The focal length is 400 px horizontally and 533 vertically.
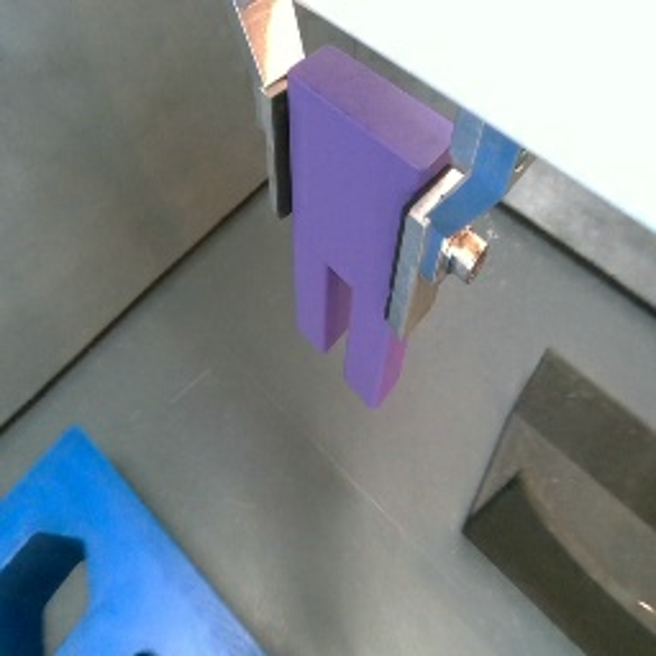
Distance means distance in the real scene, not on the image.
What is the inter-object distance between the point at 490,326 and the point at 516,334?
21mm

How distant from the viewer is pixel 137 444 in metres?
0.26

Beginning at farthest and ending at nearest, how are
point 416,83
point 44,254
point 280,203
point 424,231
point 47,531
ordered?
point 416,83 > point 44,254 > point 47,531 > point 280,203 > point 424,231

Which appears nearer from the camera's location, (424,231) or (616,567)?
(424,231)

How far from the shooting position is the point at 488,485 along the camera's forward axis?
10.03 inches

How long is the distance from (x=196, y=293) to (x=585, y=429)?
0.928 feet

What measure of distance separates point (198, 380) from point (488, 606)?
210 millimetres

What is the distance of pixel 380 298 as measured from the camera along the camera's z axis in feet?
0.49

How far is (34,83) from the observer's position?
0.25 metres

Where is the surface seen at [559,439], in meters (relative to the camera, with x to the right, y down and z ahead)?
(0.161, 0.055, 0.268)

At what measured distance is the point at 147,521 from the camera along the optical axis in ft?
0.62

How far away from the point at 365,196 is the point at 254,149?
245mm

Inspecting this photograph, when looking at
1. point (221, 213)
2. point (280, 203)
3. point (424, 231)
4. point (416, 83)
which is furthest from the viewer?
point (416, 83)

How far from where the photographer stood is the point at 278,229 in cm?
34.4

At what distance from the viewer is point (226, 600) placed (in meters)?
0.22

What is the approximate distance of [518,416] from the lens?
0.28 meters

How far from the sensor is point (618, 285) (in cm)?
34.0

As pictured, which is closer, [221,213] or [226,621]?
[226,621]

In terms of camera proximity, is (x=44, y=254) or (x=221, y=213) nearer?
(x=44, y=254)

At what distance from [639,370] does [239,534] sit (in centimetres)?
31.4

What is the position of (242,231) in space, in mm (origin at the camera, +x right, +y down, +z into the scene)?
(-66, -63, 340)

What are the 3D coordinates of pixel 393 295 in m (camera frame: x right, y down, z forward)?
(0.025, -0.009, 0.139)

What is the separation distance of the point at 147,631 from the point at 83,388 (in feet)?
0.48
